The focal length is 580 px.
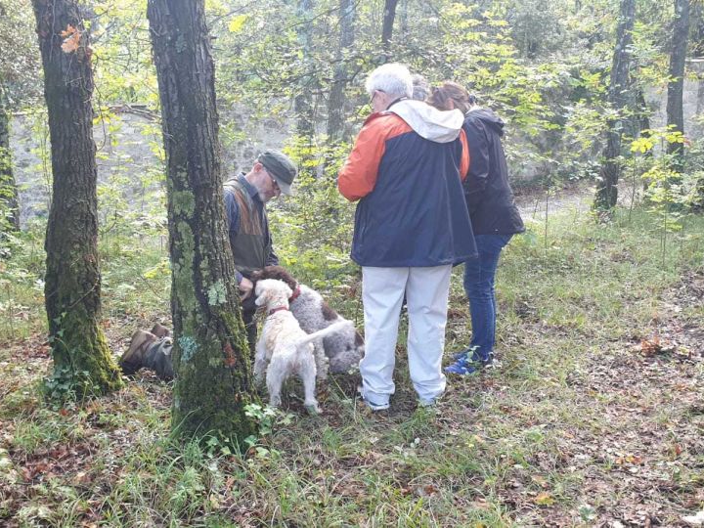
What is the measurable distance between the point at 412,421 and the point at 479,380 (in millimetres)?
925

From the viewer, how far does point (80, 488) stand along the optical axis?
10.0 feet

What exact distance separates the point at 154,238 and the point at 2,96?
3.41m

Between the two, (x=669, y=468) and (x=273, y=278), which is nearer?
(x=669, y=468)

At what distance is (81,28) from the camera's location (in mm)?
3786

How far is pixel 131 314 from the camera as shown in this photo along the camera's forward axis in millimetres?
6252

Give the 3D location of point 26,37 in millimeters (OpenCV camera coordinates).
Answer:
(-4820, -3358, 8630)

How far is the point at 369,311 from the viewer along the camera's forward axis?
4.02m

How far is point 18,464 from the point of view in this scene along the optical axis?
10.7ft

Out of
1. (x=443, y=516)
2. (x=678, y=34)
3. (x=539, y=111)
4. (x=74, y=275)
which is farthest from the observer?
(x=678, y=34)

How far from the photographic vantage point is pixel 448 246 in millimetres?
3824

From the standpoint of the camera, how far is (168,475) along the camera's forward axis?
9.90 ft

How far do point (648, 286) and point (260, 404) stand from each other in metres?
4.85

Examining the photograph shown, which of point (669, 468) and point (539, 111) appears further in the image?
point (539, 111)

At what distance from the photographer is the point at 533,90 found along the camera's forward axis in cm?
659

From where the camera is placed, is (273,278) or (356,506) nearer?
(356,506)

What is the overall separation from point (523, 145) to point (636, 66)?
499 centimetres

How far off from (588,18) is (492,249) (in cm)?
1180

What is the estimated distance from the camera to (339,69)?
6.66 metres

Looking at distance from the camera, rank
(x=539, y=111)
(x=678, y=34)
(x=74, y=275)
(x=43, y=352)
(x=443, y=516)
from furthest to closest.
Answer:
1. (x=678, y=34)
2. (x=539, y=111)
3. (x=43, y=352)
4. (x=74, y=275)
5. (x=443, y=516)

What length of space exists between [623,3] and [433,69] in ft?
17.3

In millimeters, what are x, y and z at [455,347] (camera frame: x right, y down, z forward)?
(911, 737, 5078)

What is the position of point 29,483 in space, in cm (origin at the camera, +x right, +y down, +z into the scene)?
(-171, 117, 309)
